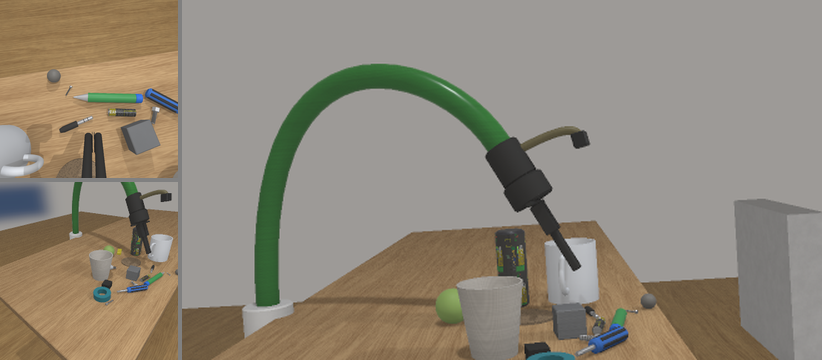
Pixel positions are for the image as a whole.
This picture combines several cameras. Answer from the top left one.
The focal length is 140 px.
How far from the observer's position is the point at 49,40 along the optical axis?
1.255 meters

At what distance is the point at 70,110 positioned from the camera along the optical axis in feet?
0.871

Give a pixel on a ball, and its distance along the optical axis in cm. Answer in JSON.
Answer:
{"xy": [53, 75], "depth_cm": 25.5}

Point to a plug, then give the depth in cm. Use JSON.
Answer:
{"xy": [74, 124], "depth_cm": 24.9}

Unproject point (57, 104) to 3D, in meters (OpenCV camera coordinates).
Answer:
(-0.060, 0.029, 0.268)

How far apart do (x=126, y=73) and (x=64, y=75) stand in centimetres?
12.6

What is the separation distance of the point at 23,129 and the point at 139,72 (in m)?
0.247

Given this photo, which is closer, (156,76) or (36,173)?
(36,173)

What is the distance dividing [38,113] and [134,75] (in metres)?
0.202

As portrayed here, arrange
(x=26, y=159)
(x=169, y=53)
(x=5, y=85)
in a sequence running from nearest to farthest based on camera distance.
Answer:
(x=26, y=159), (x=5, y=85), (x=169, y=53)

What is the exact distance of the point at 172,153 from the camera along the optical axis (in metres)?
0.252

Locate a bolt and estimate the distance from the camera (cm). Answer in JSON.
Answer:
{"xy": [69, 90], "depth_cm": 27.1}

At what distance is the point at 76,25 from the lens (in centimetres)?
129.7

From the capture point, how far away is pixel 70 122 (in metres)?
0.261

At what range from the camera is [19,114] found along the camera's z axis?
0.860 feet

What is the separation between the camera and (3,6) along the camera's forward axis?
4.333 ft

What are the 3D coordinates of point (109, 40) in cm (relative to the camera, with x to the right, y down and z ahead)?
(18.5, -44.1, 127.0)

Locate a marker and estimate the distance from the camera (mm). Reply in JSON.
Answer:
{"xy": [111, 98], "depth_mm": 255}

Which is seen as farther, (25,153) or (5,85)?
(5,85)

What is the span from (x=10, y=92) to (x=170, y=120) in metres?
0.310

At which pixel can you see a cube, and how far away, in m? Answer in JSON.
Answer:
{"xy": [140, 136], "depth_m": 0.218}

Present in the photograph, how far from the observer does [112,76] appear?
28.3 cm

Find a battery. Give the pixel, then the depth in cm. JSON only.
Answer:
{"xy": [122, 112], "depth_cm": 25.3}
